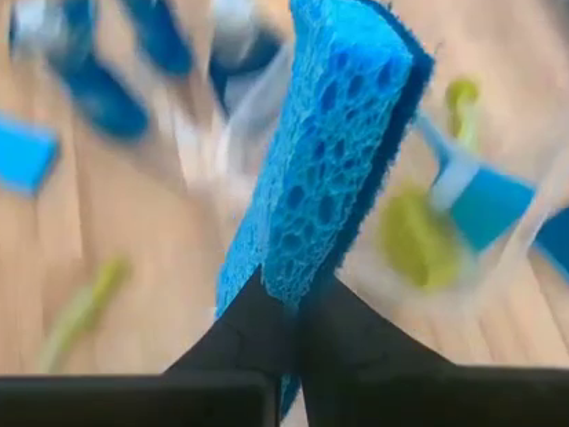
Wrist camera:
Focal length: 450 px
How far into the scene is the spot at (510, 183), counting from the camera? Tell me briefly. It's 25.2 cm away.
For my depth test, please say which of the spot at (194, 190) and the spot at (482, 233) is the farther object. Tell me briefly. Probably the spot at (194, 190).
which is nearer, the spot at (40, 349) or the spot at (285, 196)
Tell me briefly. That would be the spot at (285, 196).
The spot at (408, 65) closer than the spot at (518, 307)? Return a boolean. true
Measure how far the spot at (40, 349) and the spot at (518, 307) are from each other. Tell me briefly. Roughly 42.6 cm in a straight line.
